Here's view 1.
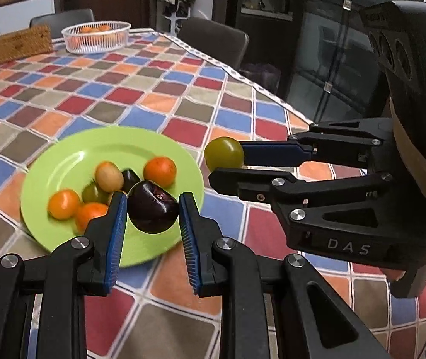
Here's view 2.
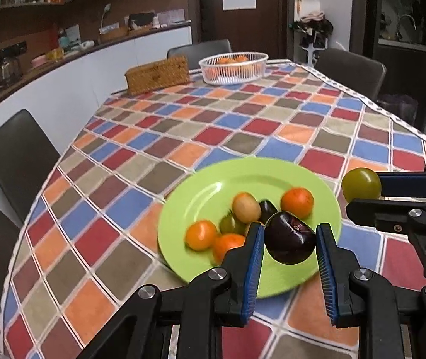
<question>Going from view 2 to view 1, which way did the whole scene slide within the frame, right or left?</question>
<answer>left</answer>
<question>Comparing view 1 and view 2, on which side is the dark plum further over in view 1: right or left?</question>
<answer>left</answer>
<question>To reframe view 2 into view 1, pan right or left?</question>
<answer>right</answer>
